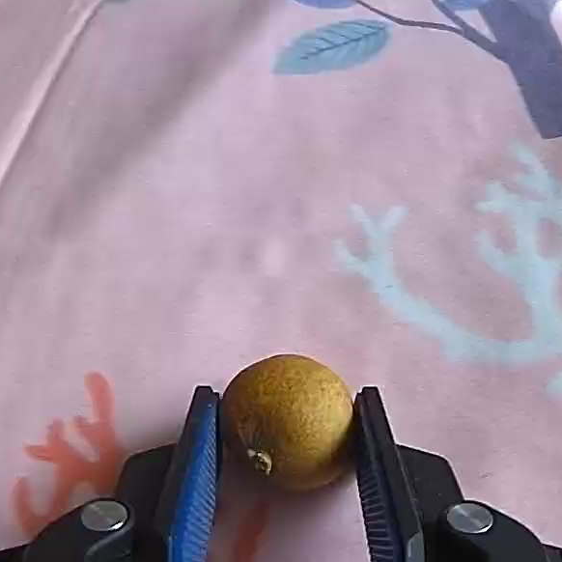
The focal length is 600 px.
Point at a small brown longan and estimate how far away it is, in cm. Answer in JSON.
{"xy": [289, 434], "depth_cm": 10.8}
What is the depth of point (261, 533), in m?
0.114
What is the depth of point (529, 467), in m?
0.111
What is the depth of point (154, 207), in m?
0.171
